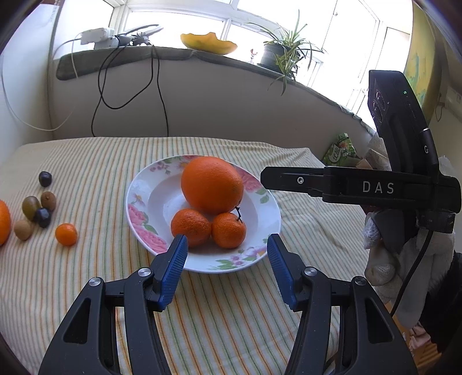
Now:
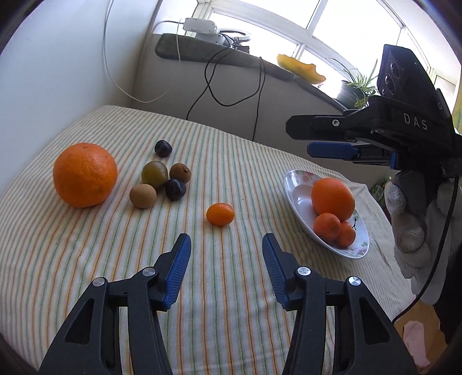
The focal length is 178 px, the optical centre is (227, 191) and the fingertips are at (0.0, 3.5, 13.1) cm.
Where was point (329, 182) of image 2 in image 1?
[197, 167]
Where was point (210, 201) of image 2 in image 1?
[69, 221]
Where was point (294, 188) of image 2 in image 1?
[160, 183]
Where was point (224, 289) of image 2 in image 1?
[65, 306]
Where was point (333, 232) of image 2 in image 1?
[191, 236]
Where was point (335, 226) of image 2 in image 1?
[191, 228]
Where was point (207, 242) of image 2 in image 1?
[56, 263]
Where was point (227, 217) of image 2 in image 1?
[67, 237]
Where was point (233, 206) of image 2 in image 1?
[87, 222]
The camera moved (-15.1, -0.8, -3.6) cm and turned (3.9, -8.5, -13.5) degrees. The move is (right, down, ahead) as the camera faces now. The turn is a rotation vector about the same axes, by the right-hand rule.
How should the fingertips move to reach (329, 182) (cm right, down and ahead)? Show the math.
Same point in image 1: (197, 167)
Lens distortion: too large to triangulate
Depth by eye ≈ 23.3 cm
Right of the camera ≈ 15.0 cm
Down from the camera ≈ -1.4 cm
Offset = (right, down, depth) − fingertips = (15.0, -1.4, 23.3) − (0.0, 3.5, 13.1) = (15.0, -4.9, 10.2) cm
Between the fingers? no
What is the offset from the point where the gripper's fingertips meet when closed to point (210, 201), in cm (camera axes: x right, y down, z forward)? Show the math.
Same point in image 1: (69, 221)
Lens distortion: too large to triangulate
Depth by eye ≈ 20.8 cm
Right of the camera = (x − centre x) × depth / focal length = (210 − 227) × 20.8 / 178 = -2.0 cm
Down from the camera = (y − centre y) × depth / focal length = (201 − 191) × 20.8 / 178 = 1.2 cm
Offset = (right, down, depth) − fingertips = (-2.0, 1.2, 20.8) − (0.0, 3.5, 13.1) = (-2.0, -2.3, 7.7) cm
Between the fingers? no
